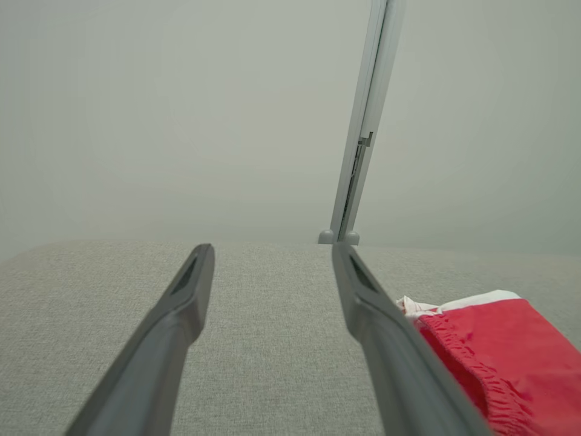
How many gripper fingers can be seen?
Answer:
Two gripper fingers can be seen.
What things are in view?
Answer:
There is a red and white piece of cloth on a grey textured surface, a grey metal post, a pale wall behind, and two gripper fingers.
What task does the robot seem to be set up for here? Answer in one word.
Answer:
Folding
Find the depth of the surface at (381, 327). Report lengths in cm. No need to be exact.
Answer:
7 cm.
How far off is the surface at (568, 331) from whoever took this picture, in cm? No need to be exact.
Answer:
32 cm.
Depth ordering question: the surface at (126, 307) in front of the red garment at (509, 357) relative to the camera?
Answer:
No.
